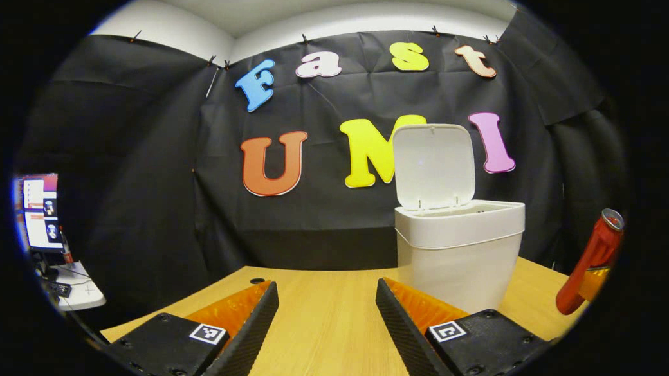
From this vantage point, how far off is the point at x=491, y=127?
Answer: 62.2 cm
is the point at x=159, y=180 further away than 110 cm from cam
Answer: no
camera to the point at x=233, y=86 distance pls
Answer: 82.6 cm
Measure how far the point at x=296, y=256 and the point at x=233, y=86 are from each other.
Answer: 95.6 cm
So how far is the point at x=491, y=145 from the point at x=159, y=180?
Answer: 129.8 cm
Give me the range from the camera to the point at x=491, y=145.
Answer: 62.0 cm
